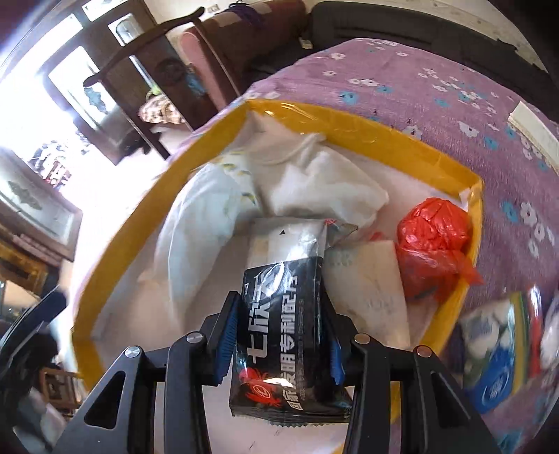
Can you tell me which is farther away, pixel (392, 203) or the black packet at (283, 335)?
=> pixel (392, 203)
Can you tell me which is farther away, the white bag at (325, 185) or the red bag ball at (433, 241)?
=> the white bag
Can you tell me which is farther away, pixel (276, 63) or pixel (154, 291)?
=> pixel (276, 63)
